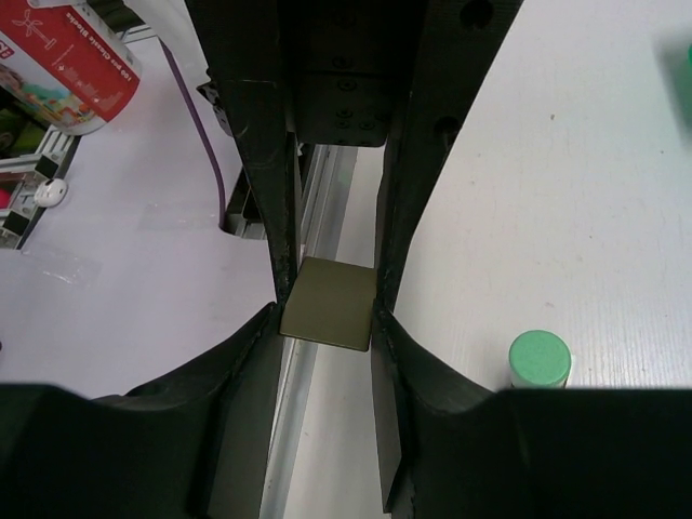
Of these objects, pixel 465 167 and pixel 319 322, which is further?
pixel 465 167

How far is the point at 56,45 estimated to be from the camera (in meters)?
0.63

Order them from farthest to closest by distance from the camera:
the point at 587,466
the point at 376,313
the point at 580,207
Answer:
the point at 580,207, the point at 376,313, the point at 587,466

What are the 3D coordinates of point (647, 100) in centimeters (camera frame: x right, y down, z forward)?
(28.4, -15.7, 39.5)

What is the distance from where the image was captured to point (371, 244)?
43.7 cm

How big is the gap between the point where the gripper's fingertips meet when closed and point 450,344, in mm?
242

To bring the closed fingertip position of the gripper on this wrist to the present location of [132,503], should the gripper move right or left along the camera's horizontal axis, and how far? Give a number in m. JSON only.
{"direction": "left", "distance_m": 0.018}

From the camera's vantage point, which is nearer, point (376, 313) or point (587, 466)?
point (587, 466)

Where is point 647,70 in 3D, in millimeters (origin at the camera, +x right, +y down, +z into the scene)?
(293, -190, 408)

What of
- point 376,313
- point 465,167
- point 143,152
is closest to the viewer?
point 376,313

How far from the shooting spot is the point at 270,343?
0.11m

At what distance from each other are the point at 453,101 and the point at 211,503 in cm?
11.2

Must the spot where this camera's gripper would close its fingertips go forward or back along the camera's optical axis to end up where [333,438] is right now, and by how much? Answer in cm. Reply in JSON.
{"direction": "forward", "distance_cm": 21.7}

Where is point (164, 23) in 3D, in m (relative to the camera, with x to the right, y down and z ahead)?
(-0.156, -0.208, 0.360)

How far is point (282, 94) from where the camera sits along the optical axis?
11.9 centimetres

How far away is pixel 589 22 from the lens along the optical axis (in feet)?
1.50

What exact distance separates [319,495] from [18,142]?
2.91m

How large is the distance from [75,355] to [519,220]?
535 millimetres

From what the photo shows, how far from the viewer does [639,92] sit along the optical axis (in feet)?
1.32

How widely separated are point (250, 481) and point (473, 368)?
29.4 cm

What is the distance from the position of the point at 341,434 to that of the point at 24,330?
1.606 feet

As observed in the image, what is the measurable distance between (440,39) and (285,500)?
1.208ft

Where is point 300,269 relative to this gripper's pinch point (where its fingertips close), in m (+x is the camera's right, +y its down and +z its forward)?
(-0.011, -0.015, 0.010)

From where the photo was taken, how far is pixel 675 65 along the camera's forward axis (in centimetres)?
40.0

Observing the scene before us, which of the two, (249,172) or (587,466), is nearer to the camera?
(587,466)

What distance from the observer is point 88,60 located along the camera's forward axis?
665mm

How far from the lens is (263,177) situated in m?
0.13
